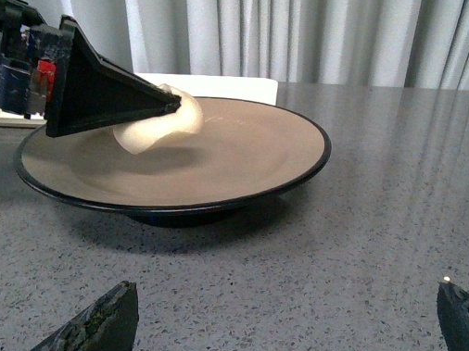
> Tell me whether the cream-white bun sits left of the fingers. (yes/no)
yes
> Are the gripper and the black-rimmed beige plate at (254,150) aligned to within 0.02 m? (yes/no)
no
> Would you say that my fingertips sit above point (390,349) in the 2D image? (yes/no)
Yes.
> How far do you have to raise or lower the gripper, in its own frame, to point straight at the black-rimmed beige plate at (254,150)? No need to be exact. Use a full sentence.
The TCP, moving up or down in gripper coordinates to center on the black-rimmed beige plate at (254,150), needs to go 0.05 m down.
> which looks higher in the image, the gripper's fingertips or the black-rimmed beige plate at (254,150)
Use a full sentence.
The black-rimmed beige plate at (254,150) is higher in the image.
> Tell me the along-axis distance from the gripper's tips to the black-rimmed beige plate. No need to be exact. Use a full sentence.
The axial distance from the jaws to the black-rimmed beige plate is 0.23 m.
